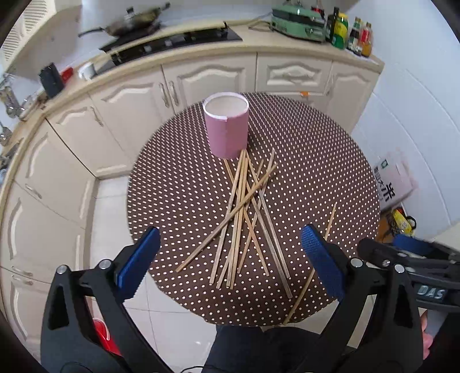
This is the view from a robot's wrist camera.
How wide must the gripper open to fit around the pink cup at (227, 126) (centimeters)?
It measures about 7.5 cm.
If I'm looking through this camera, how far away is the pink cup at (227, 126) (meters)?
It's roughly 0.290 m from the lens.
